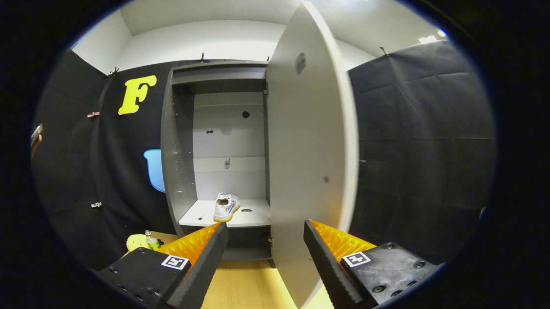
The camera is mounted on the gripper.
How far from pixel (138, 205) is the white shoe located at (226, 207)?

Around 25.7 inches

Which of these is closer to the viewer: the white shoe located at (226, 207) or pixel (228, 165)?

The white shoe located at (226, 207)

Which sits further from the lens, the shoe cabinet located at (176, 159) or pixel (138, 205)?

Pixel (138, 205)

How far does the camera sit from pixel (138, 148)?

Around 26.6 inches

What depth would a depth sensor at the camera report for pixel (243, 95)?

Around 29.5 inches

